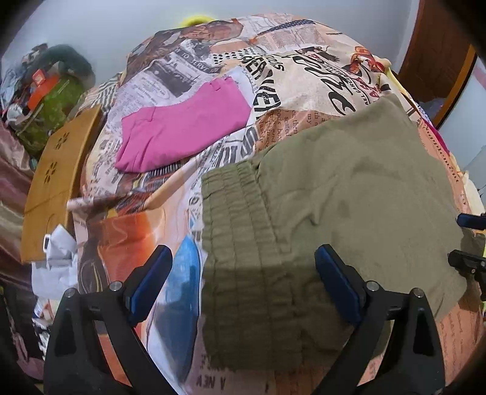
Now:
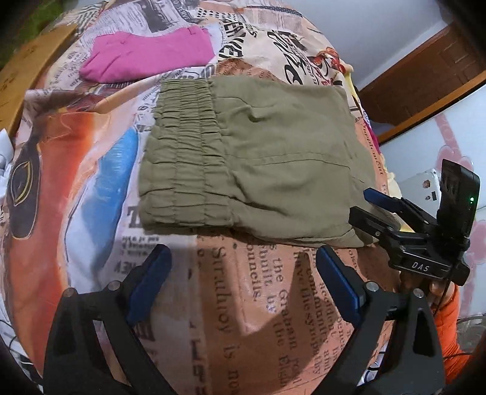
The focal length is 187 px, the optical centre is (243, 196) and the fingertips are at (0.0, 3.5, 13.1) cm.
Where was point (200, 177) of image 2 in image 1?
[265, 309]
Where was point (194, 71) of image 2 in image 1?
[235, 138]
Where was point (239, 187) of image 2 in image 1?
[308, 316]
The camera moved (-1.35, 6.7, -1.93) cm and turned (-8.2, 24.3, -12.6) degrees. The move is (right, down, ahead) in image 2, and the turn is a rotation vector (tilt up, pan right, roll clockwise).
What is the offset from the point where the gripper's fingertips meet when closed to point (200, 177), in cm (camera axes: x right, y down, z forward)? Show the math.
In image 1: (265, 309)
Lens distortion: too large to triangulate
Estimated depth ≈ 11.6 cm
Right of the camera ≈ -2.8 cm
Down from the camera ≈ -1.1 cm
Offset = (right, down, depth) − fingertips = (-2.8, -1.1, 11.6) − (0.0, 3.5, 13.1) = (-2.8, -4.6, -1.5) cm
If I closed now, would that point be between the fingertips? no
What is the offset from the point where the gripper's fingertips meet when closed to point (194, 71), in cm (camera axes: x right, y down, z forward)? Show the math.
In image 1: (235, 138)
Lens distortion: too large to triangulate
Estimated depth ≈ 23.4 cm
Right of the camera ≈ -7.7 cm
Down from the camera ≈ -19.2 cm
Offset = (right, down, depth) − fingertips = (-7.7, -19.2, 23.4) − (0.0, 3.5, 13.1) = (-7.7, -22.7, 10.3) cm
If I closed now, would that point be between the fingertips? no
